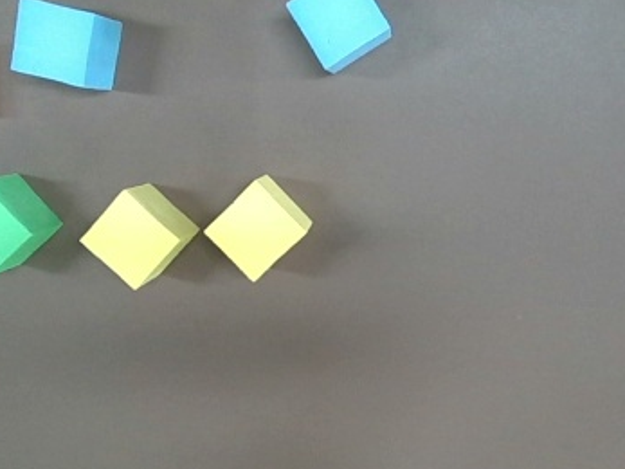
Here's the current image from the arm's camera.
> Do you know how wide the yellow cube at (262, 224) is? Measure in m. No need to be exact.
about 0.07 meters
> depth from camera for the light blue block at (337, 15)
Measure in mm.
about 544 millimeters
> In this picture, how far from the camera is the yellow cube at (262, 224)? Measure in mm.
about 575 millimeters
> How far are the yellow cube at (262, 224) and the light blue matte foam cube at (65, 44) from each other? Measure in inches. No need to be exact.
about 8 inches
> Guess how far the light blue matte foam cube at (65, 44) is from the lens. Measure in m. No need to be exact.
about 0.55 meters
